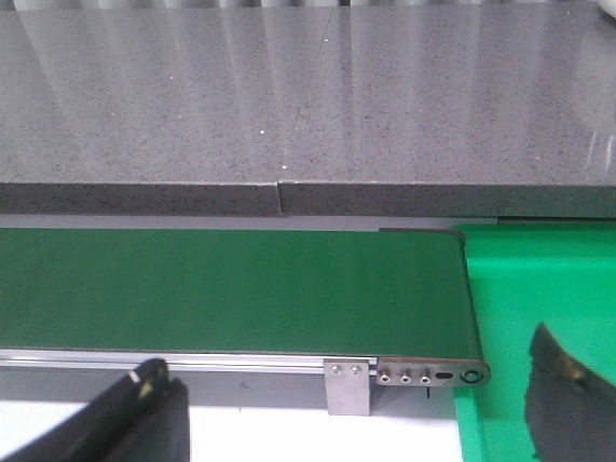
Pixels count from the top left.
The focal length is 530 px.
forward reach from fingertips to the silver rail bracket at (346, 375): 24 centimeters
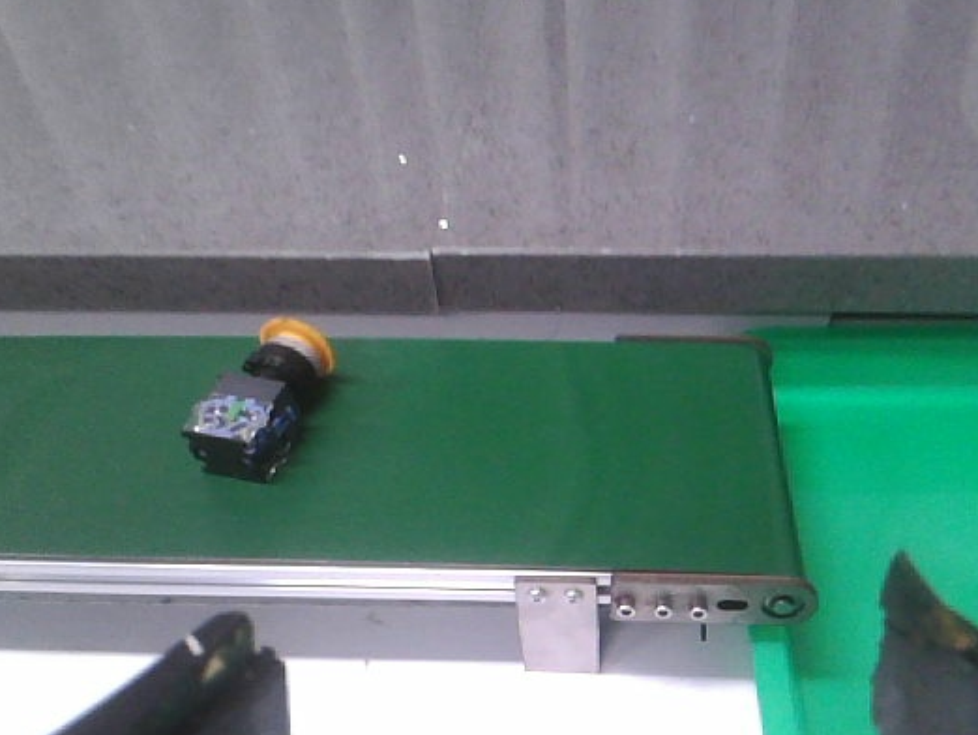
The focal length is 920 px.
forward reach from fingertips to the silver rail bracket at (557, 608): 23 centimeters
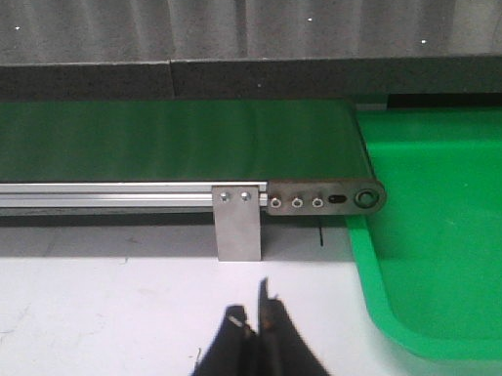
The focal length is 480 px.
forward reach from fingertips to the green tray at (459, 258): 23 centimeters
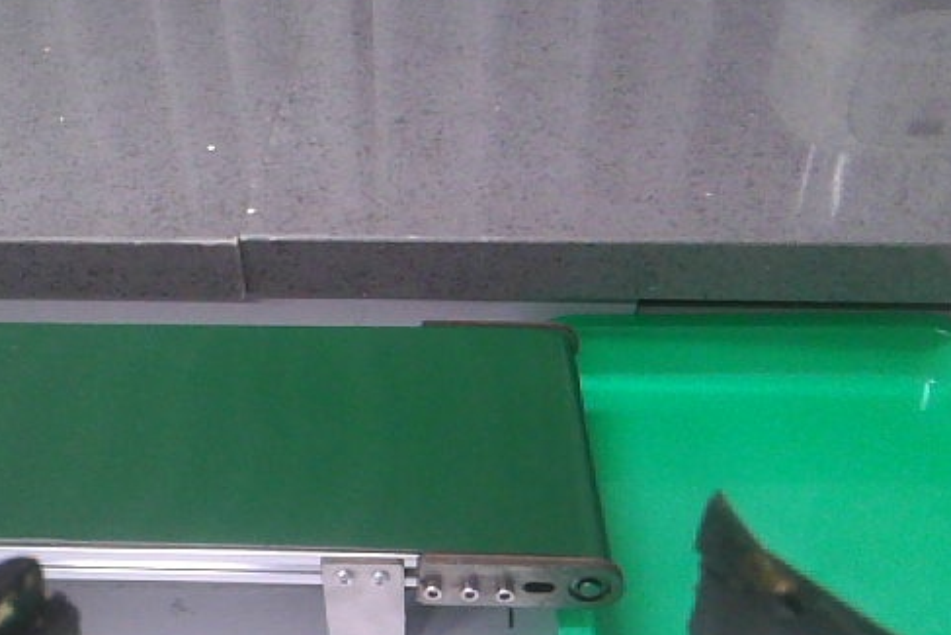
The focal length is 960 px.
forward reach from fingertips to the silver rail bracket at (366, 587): 24 centimeters
